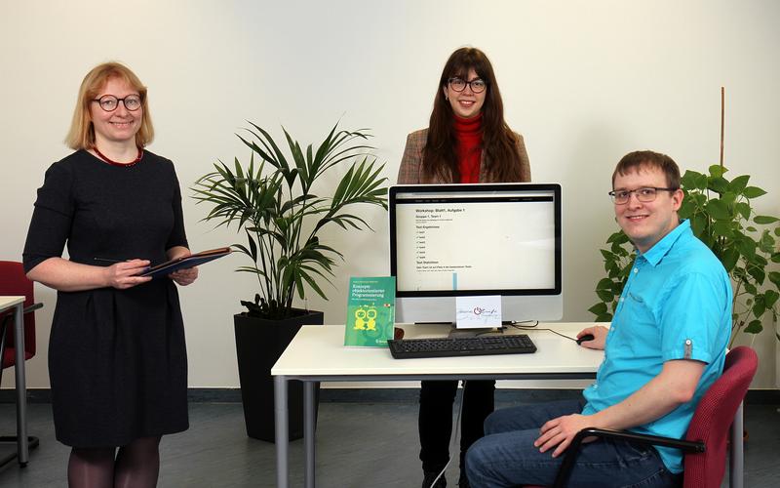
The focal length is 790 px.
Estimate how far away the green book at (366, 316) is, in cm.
242.4
